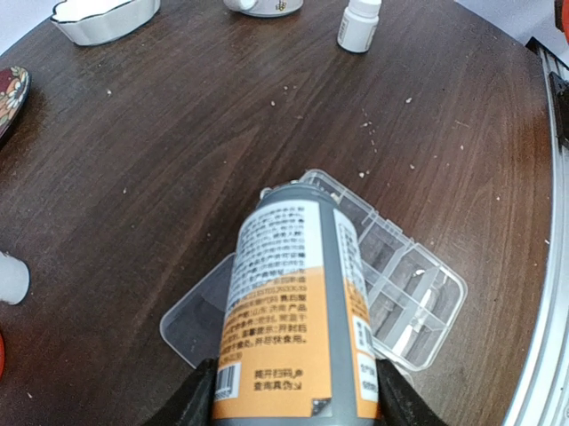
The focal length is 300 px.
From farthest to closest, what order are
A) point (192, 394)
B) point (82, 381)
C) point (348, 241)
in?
point (82, 381) → point (348, 241) → point (192, 394)

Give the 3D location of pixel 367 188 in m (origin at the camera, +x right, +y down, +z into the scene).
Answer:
(0.052, -0.023, 0.203)

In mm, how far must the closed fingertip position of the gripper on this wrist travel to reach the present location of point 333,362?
31

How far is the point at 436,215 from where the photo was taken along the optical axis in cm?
20.0

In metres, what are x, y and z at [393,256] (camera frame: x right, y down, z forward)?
(0.060, 0.020, 0.172)

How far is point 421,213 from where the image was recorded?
0.200 m

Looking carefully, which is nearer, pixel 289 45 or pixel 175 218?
pixel 175 218

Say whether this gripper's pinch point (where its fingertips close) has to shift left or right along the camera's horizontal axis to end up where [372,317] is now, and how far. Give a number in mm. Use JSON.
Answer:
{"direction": "right", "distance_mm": 44}

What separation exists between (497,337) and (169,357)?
21.7cm

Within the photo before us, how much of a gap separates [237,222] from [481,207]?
0.617ft

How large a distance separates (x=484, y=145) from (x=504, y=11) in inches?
16.80

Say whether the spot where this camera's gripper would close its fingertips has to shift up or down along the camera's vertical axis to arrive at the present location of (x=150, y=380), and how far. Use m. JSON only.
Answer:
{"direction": "down", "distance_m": 0.037}

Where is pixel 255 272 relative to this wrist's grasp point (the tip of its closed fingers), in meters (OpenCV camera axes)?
(-0.013, -0.037, 0.000)

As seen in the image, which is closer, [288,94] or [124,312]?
[124,312]

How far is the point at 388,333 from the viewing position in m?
0.156

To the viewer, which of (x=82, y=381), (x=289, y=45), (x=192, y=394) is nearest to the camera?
(x=192, y=394)

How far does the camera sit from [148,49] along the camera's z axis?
0.799 feet

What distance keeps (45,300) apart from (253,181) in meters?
0.167

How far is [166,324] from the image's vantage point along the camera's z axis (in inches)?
6.11

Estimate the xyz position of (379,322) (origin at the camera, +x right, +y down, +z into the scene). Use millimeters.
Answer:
(49, 57, 159)

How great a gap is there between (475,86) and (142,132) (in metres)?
0.341

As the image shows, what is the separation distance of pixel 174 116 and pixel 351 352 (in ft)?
0.691

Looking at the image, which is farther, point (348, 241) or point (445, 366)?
point (445, 366)

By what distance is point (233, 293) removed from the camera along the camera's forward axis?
0.319 feet

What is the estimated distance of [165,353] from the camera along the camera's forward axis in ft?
0.487

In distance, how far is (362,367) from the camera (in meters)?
0.072

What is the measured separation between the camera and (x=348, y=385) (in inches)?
2.59
